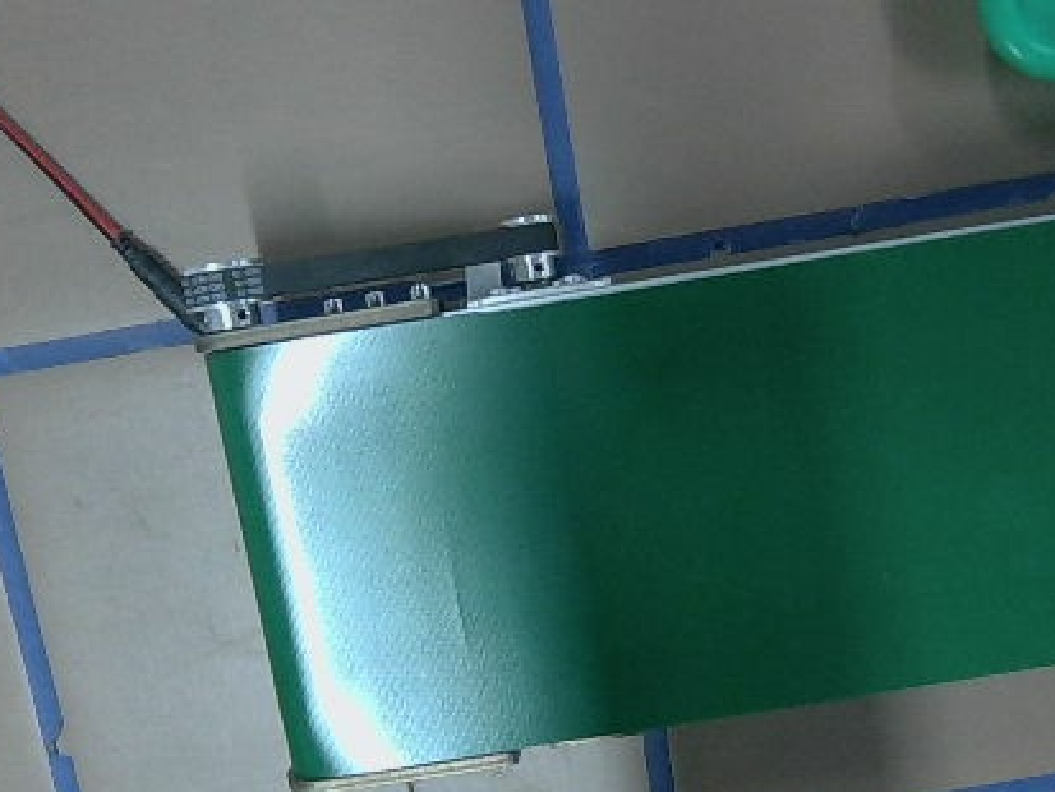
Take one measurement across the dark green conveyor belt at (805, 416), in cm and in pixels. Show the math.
Physical span: about 14.6 cm
Edges: (781, 264), (850, 696)
Span in pixels = sqrt((850 - 781)^2 + (696 - 264)^2) = 437 px
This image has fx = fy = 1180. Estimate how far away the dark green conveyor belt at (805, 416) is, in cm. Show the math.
Distance = focal length * physical span / span in pixels = 1180 * 14.6 / 437 = 39.4 cm
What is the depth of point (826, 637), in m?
0.40
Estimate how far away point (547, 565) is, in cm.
39.4
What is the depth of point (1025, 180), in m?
0.44
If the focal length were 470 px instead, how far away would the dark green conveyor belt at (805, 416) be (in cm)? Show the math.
Distance = focal length * physical span / span in pixels = 470 * 14.6 / 437 = 15.7 cm
